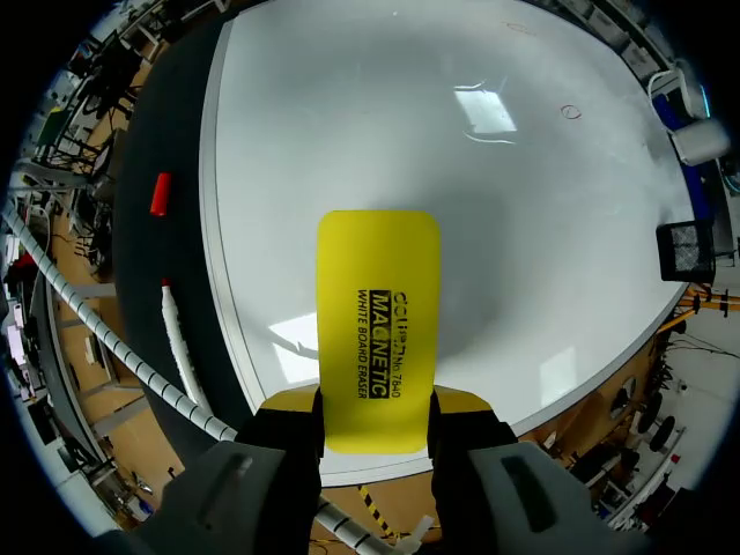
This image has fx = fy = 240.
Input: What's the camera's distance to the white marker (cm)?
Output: About 14 centimeters.
